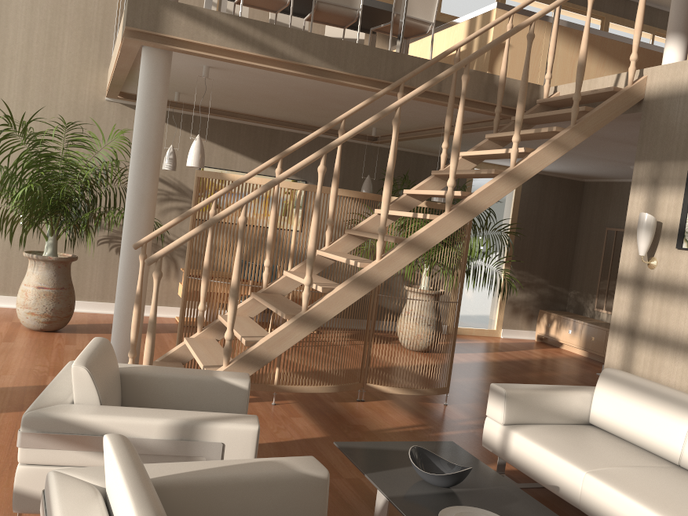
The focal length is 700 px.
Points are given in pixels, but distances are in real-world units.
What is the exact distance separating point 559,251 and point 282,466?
27.7ft

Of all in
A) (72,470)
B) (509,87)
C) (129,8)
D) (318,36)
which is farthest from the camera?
(509,87)

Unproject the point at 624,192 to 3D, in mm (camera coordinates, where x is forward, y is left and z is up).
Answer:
(9360, -3801, 882)

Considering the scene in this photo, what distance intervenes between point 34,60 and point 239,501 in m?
6.64

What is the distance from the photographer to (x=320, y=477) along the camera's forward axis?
238 centimetres

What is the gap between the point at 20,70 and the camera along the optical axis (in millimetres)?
7418

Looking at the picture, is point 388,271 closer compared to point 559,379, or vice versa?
point 388,271

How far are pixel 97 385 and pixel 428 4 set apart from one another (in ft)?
14.9

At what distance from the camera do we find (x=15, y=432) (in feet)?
13.1

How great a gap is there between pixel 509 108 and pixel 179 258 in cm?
435

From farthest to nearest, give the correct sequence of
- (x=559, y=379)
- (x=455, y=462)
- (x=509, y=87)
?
(x=559, y=379), (x=509, y=87), (x=455, y=462)

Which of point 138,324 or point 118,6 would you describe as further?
point 118,6

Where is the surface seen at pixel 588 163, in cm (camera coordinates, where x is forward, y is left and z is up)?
(808, -286, 110)

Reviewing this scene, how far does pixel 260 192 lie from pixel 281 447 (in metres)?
1.58

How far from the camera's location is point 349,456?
3.37 metres

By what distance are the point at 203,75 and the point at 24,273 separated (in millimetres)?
3567

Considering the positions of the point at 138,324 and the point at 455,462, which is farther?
the point at 138,324

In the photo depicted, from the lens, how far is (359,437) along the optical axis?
4.62 m

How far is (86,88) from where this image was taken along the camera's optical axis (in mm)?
7658

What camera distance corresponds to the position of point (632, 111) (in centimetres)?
478

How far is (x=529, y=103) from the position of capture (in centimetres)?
562

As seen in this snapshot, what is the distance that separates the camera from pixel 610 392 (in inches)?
161

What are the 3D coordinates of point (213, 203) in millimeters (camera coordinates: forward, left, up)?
(4690, 877, 369)
